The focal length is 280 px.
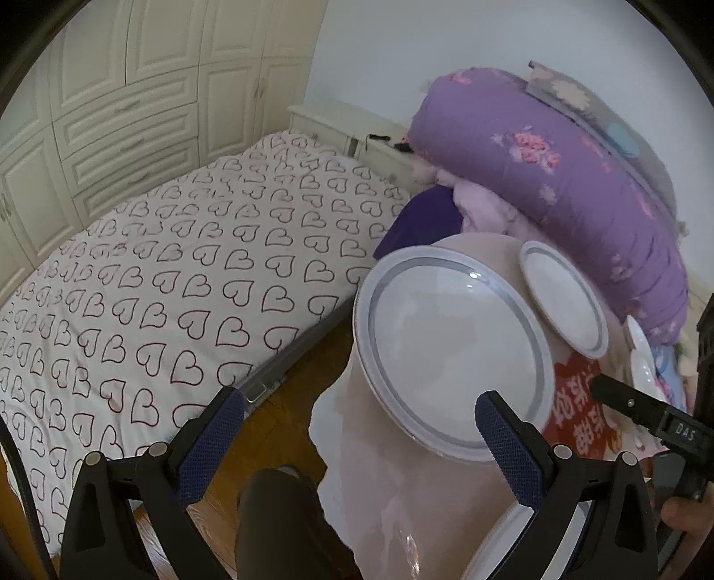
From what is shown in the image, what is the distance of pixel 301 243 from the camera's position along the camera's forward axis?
2.814 ft

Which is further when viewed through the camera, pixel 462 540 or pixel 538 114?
pixel 538 114

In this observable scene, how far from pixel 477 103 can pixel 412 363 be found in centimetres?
67.6

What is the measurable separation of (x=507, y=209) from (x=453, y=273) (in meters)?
0.537

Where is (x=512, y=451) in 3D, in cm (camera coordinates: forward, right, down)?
(7.5, 4.9, 4.6)

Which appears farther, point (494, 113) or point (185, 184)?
point (185, 184)

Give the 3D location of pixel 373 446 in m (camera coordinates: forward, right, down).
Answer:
(0.198, 0.009, 0.102)

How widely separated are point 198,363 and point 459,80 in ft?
3.255

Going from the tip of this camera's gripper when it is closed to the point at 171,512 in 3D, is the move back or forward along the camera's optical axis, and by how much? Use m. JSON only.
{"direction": "back", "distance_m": 0.090}

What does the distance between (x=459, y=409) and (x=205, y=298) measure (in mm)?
688

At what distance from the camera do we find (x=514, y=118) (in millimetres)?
495

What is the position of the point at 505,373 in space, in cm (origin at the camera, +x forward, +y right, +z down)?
(25.8, 14.6, 6.3)

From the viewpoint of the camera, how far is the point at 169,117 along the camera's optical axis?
0.858m

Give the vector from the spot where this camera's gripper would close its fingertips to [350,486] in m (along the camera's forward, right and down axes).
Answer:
(0.046, -0.008, 0.091)

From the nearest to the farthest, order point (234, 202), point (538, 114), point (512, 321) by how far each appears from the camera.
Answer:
1. point (512, 321)
2. point (538, 114)
3. point (234, 202)

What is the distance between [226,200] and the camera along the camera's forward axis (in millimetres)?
884

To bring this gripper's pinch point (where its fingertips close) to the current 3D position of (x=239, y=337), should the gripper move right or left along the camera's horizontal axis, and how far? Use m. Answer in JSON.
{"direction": "left", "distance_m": 0.304}

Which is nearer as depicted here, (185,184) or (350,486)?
(350,486)

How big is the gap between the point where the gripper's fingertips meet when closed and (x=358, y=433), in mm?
91

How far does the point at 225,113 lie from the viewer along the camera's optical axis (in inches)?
43.91

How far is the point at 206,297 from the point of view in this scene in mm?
683

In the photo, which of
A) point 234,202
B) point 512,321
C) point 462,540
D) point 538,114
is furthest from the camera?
point 234,202

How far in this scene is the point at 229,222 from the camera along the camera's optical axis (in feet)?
2.731

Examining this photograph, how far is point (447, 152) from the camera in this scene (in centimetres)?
65.9

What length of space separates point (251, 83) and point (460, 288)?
160.8 cm

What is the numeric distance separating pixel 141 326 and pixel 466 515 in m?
0.788

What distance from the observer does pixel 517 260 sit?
0.395 meters
